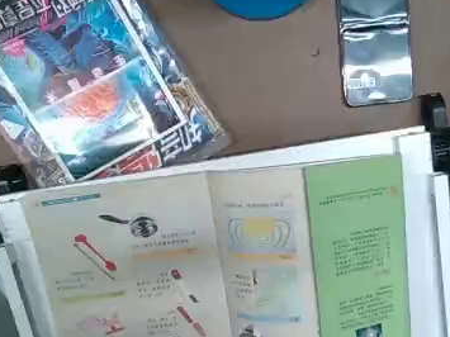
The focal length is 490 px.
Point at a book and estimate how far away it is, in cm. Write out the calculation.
Location: (238, 279)
Edges: (49, 320), (406, 287)
Apparent size = √((406 - 49)² + (320 - 287)²) = 359 px
Actual size ≈ 33.5 cm
Distance = focal length · actual size / apparent size = 490 · 33.5 / 359 = 45.7 cm
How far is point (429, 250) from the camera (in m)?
0.459
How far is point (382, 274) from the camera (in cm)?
42.9
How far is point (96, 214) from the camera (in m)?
0.438
